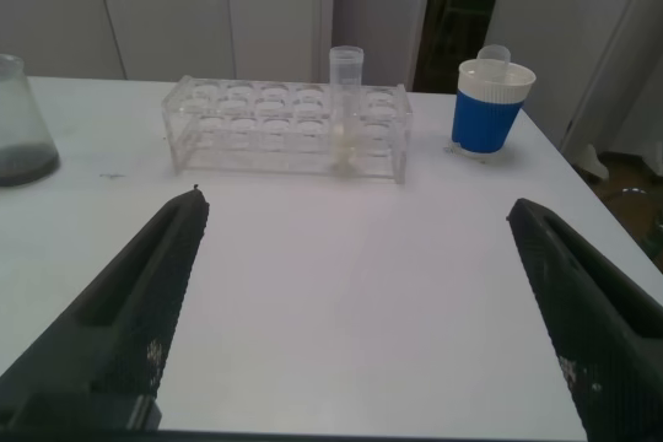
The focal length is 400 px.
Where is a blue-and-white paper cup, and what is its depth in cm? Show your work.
Pixel: (490, 98)
Endpoints: (455, 103), (517, 110)
Size in pixels = sqrt((517 - 455)^2 + (110 - 103)^2) = 62 px
Physical size ≈ 6.4 cm
Depth = focal length * physical size / size in pixels = 400 * 6.4 / 62 = 41.3 cm
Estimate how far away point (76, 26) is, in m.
1.257
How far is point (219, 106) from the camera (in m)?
0.396
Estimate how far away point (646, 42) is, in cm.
145.6
